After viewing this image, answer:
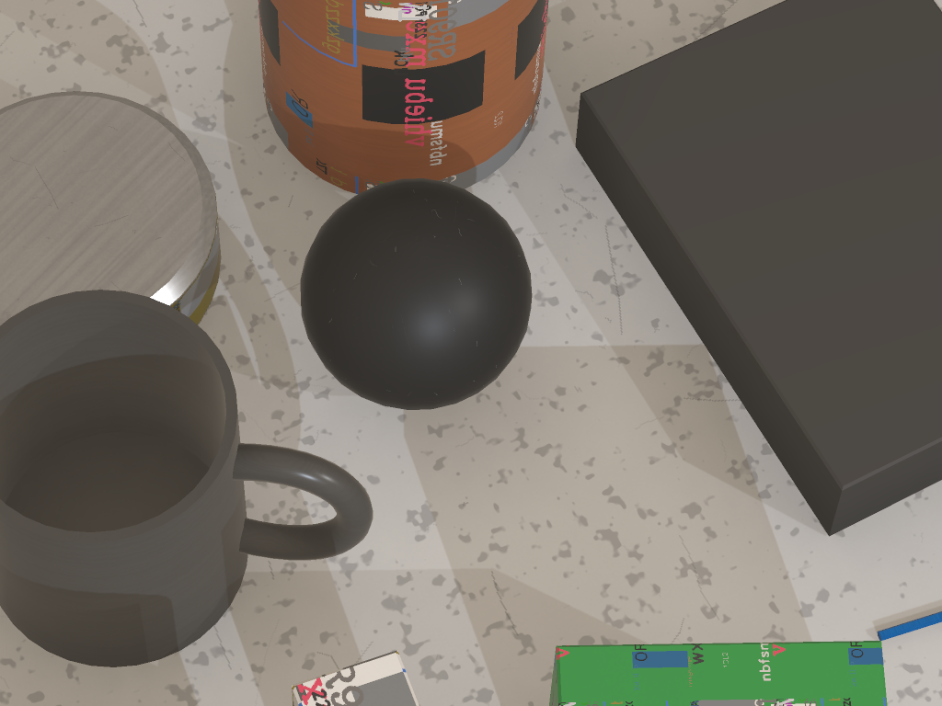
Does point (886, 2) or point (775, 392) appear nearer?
point (775, 392)

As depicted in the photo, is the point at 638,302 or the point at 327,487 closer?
the point at 327,487

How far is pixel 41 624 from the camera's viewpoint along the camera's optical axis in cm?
92.0

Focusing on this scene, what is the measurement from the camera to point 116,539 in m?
0.86

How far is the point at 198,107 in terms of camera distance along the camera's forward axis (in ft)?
3.36

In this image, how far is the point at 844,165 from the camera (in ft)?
3.22

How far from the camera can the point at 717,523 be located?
0.96 meters

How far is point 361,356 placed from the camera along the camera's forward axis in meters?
0.93

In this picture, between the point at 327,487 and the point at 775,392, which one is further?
the point at 775,392

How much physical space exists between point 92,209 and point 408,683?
19.8 centimetres

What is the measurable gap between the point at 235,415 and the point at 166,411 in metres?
0.07

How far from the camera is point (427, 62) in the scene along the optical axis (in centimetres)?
93.6

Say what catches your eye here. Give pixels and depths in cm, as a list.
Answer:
- ball [416,294]: 92.2 cm

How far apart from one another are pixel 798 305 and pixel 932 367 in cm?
4.2

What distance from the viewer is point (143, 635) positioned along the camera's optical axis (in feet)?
3.02

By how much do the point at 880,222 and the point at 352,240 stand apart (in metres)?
0.16

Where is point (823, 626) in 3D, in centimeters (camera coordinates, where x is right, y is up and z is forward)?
(10.0, -7.8, 94.6)

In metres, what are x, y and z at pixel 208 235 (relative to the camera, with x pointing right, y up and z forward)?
(-0.076, 0.034, 0.965)
